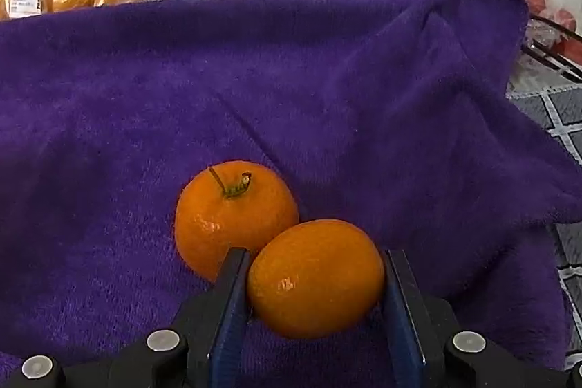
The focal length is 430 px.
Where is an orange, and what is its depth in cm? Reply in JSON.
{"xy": [314, 282], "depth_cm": 9.7}
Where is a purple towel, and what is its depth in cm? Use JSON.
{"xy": [83, 117], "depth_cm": 20.3}
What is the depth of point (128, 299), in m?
0.138
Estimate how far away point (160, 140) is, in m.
0.192
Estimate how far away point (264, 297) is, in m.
0.100
